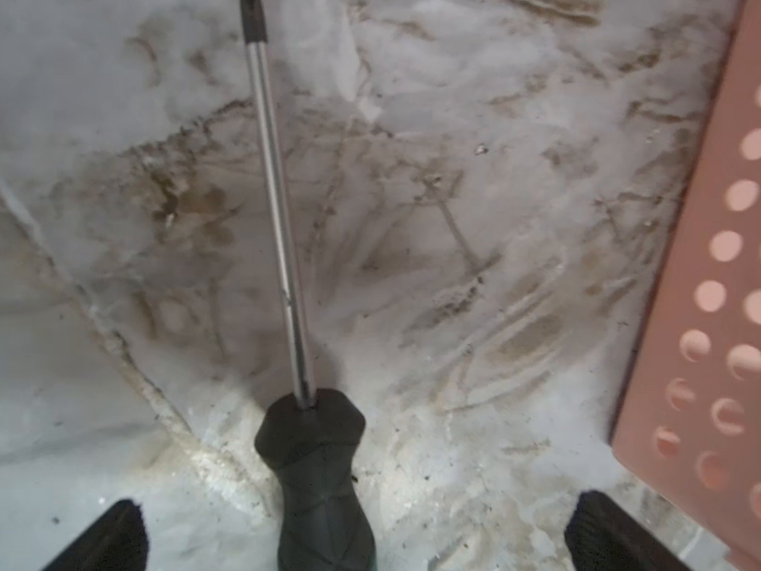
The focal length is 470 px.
Q: Give a pixel on the slim screwdriver, and its distance along the optical axis in cm.
A: (324, 493), 12 cm
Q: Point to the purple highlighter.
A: No purple highlighter visible
